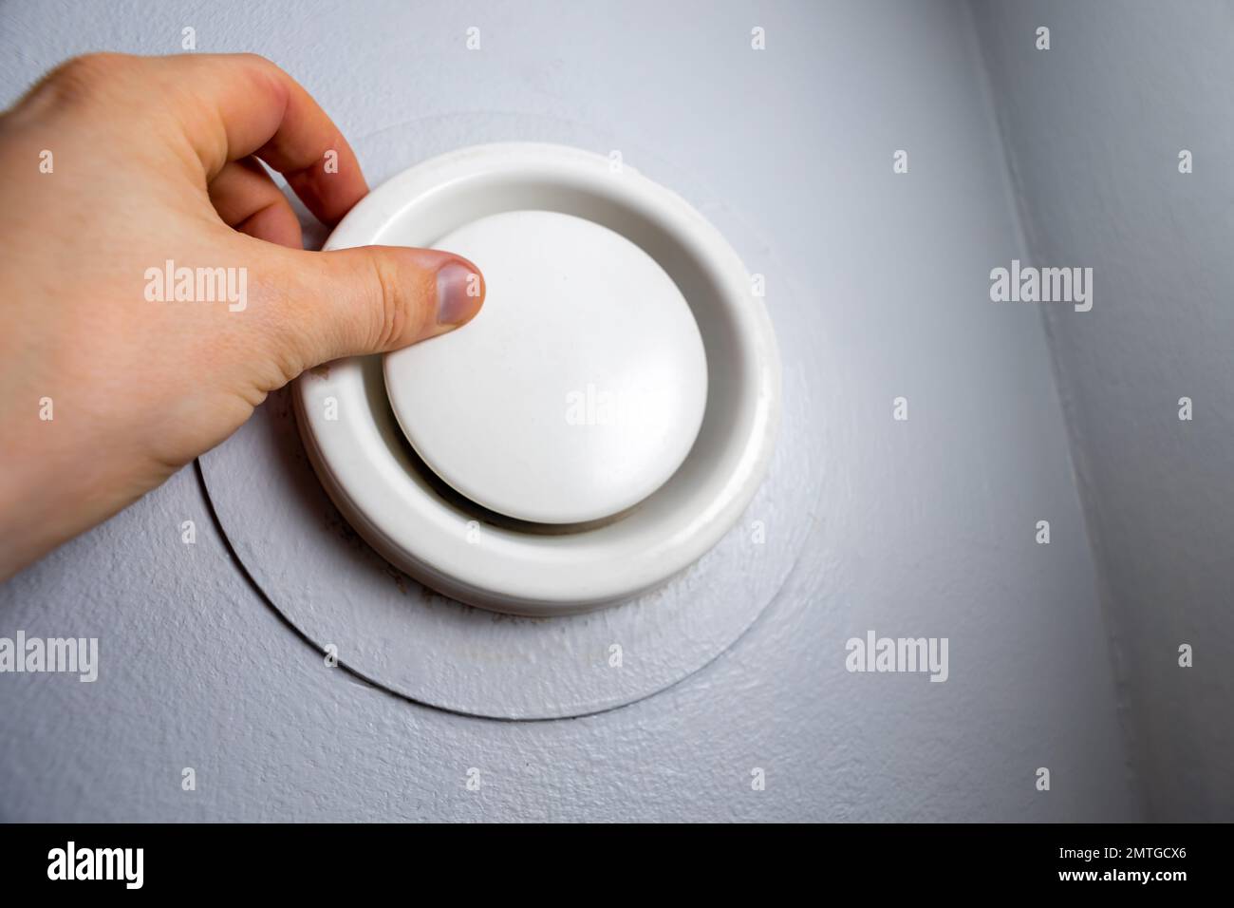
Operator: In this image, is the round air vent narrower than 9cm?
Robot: no
